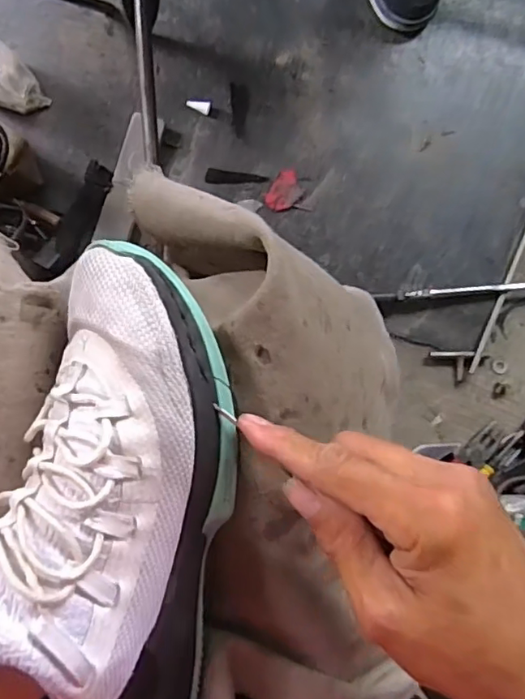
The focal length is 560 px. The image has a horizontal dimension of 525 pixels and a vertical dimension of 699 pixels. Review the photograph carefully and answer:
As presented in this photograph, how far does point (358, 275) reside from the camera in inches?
29.68

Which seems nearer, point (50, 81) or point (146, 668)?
point (146, 668)

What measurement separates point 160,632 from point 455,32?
79.2 cm

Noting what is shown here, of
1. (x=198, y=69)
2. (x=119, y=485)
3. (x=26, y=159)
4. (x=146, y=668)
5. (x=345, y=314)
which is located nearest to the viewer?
(x=119, y=485)

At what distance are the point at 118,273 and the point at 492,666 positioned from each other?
0.711 ft

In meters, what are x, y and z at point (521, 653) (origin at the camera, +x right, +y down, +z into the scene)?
(0.089, 0.107, 0.222)

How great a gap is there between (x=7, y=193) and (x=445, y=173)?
0.561 m

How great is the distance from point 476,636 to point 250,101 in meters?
0.675

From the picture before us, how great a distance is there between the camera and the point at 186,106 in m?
0.719

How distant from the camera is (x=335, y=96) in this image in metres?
0.746

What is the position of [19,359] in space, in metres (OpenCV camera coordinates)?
(-0.134, 0.005, 0.288)

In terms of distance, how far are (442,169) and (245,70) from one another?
0.945 feet

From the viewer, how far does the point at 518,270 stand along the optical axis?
2.538 feet

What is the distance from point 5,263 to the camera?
0.300m

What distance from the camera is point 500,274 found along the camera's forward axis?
2.521ft

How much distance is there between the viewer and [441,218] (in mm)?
769

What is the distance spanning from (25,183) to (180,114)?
0.726 ft

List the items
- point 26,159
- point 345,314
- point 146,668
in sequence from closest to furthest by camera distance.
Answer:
1. point 146,668
2. point 345,314
3. point 26,159

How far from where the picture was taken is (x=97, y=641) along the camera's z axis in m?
0.245

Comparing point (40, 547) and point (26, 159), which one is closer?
point (40, 547)

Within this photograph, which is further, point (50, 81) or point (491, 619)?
point (50, 81)

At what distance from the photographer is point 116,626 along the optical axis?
0.253m

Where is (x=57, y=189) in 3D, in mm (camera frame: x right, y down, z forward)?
(-269, -209, 686)
